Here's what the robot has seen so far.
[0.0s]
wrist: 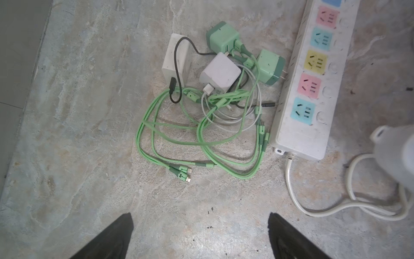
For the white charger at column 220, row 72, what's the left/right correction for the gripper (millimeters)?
right: 36 mm
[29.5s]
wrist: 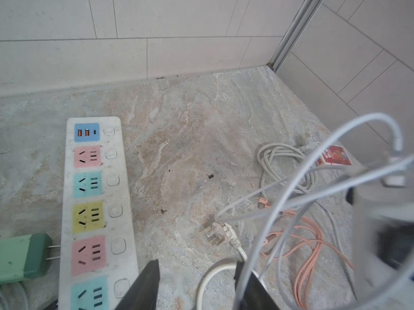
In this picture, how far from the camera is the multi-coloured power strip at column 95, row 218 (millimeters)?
roughly 222 mm
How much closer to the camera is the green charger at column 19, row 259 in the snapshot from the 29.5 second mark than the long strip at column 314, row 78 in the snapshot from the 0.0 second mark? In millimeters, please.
52 mm
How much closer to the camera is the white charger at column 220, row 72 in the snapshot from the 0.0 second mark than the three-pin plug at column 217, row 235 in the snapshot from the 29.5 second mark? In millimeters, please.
36 mm
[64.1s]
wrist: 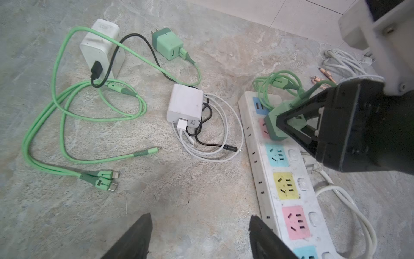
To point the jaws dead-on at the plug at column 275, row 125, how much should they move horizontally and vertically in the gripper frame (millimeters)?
right: 117 mm, up: 5 mm
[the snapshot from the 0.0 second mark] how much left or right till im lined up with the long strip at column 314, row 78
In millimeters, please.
right: 191 mm
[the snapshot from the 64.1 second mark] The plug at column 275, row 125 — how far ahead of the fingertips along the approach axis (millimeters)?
roughly 142 mm
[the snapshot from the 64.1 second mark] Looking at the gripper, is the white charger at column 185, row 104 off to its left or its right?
left
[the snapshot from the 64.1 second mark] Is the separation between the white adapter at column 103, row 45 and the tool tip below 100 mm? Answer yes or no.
no
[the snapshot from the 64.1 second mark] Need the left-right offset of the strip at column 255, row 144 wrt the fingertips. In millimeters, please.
right: 87 mm
